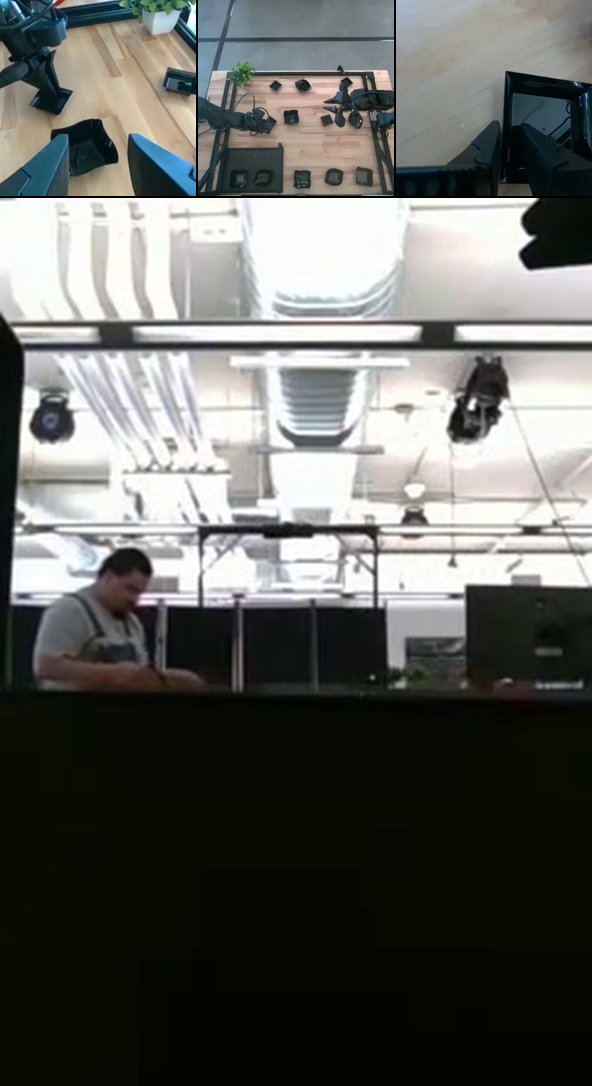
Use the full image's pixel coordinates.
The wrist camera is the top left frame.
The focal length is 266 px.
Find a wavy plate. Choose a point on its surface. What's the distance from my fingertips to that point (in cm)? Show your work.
Where the fingertips would meet: pixel (104, 148), depth ≈ 10.9 cm
Wavy plate: pixel (85, 150), depth ≈ 42.8 cm
Forward = object depth - fingertip depth = 42.8 - 10.9 = 31.9 cm
Right of the fingertips ≈ -0.1 cm
Down from the fingertips ≈ 5.7 cm
Total distance = √(forward² + right² + down²) = √(31.9² + (-0.1)² + 5.7²) = 32.4 cm
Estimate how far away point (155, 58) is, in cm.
58.2
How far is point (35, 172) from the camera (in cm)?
7.2
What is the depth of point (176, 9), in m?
0.559
